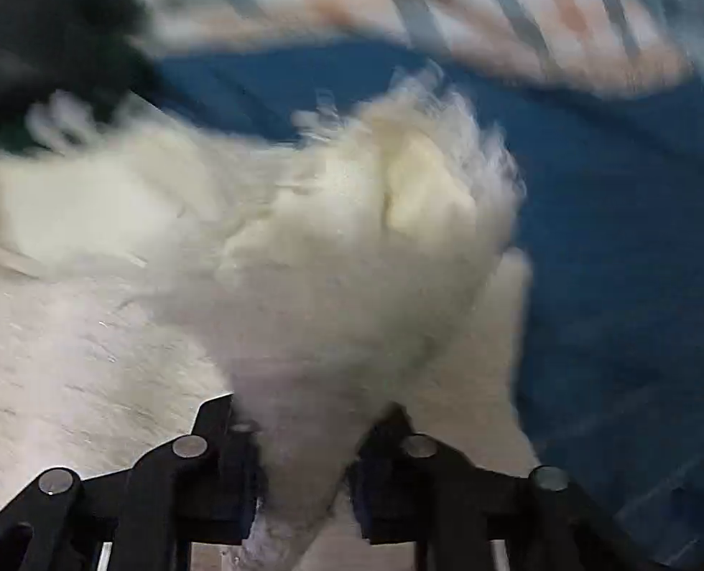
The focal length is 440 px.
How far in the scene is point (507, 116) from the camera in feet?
1.05

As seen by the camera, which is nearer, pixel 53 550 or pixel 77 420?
pixel 53 550

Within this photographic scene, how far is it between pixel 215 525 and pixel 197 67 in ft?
1.09

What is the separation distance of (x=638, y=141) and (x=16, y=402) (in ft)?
1.68

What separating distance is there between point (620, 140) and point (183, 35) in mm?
397

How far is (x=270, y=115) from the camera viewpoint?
29.2 cm

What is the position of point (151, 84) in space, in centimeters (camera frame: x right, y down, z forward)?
(-14.1, -14.3, 26.8)

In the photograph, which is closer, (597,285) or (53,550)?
(53,550)

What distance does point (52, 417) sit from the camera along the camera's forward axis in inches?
7.07

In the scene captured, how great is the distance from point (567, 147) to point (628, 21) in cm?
23.2

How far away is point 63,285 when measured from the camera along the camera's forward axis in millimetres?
205

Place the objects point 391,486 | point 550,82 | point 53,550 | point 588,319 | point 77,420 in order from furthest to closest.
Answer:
point 550,82 → point 588,319 → point 77,420 → point 391,486 → point 53,550

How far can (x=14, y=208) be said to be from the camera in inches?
8.00

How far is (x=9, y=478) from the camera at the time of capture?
158mm

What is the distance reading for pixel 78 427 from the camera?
0.18 m

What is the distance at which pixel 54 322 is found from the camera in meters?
0.20

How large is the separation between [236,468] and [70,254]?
196 mm

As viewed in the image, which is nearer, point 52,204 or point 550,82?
point 52,204

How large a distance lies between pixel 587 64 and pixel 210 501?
18.15 inches

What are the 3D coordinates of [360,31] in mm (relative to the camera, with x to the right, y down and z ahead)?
(12, -214, 331)

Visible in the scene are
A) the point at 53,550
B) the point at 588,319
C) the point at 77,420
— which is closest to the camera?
the point at 53,550

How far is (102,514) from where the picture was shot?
2.37 inches

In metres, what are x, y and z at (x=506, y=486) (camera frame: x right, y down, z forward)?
(0.029, 0.037, 0.072)
